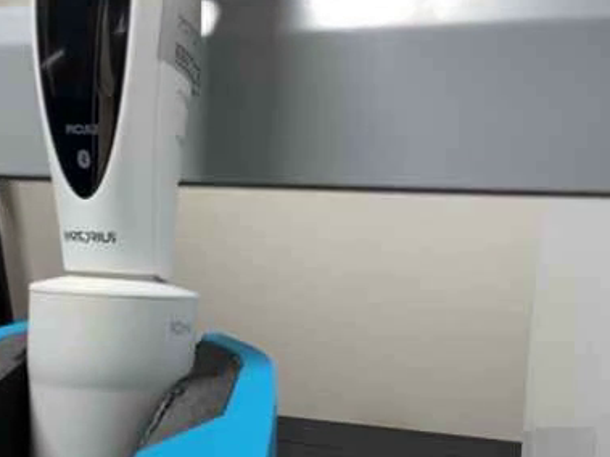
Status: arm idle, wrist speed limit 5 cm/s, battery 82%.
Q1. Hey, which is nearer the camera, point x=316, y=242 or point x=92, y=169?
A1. Point x=92, y=169

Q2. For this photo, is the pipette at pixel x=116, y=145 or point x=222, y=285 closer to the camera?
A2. The pipette at pixel x=116, y=145

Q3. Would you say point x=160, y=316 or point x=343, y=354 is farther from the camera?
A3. Point x=343, y=354

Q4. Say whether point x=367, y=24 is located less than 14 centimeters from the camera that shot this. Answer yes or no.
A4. No

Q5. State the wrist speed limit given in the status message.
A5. The wrist speed limit is 5 cm/s.

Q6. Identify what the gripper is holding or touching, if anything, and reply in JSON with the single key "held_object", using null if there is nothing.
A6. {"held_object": "white electronic pipette"}

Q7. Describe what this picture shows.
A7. A white electronic pipette with a dark glossy display panel sits upright in a blue holder with dark grey padding, in front of a grey and beige background.

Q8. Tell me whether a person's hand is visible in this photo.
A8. No, no hand is visible.

